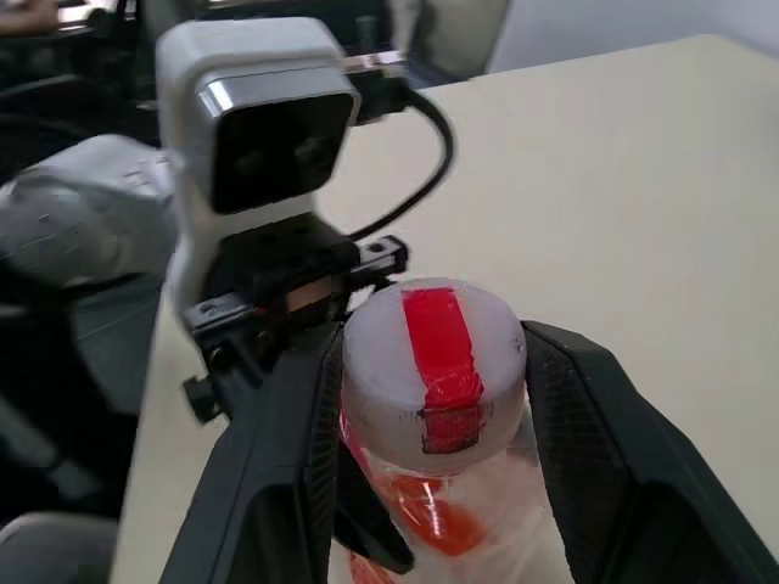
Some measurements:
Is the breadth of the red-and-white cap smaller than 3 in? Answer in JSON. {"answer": true}
